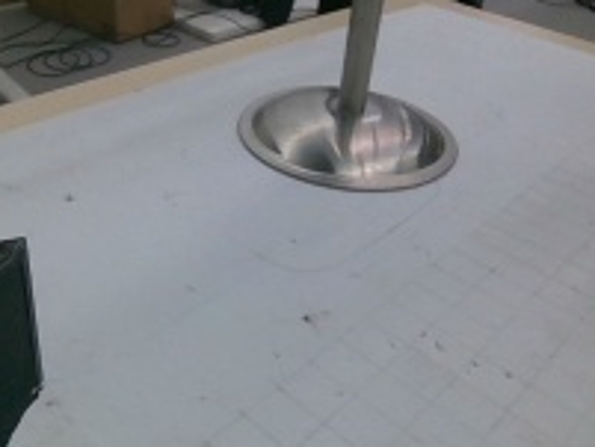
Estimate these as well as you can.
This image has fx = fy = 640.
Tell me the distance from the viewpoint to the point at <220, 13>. Somewhere near 96.7 inches.
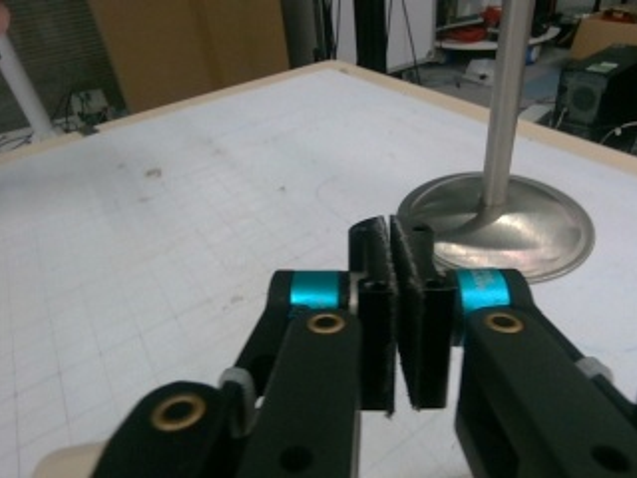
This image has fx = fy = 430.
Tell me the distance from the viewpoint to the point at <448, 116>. Somewhere near 19.9 inches.
